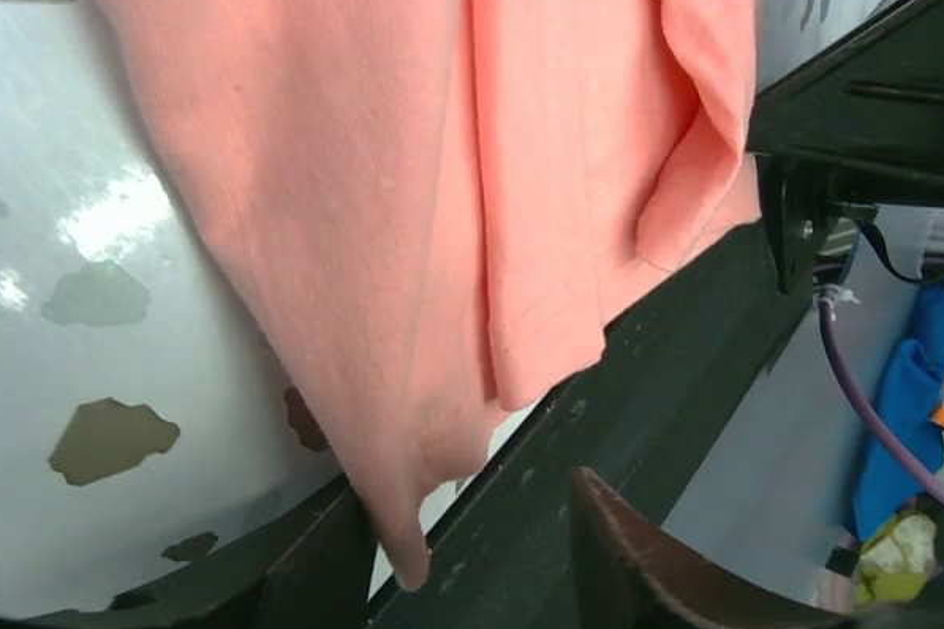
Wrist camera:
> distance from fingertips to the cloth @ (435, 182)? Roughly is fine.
~70 millimetres
